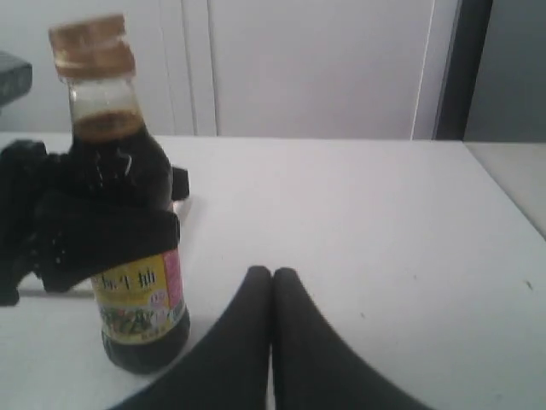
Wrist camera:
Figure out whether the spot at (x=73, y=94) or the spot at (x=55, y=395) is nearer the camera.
the spot at (x=73, y=94)
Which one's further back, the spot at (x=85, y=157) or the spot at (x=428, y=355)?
the spot at (x=428, y=355)
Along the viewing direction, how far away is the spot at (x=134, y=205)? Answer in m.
0.24 metres
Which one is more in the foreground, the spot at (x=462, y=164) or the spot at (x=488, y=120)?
the spot at (x=462, y=164)
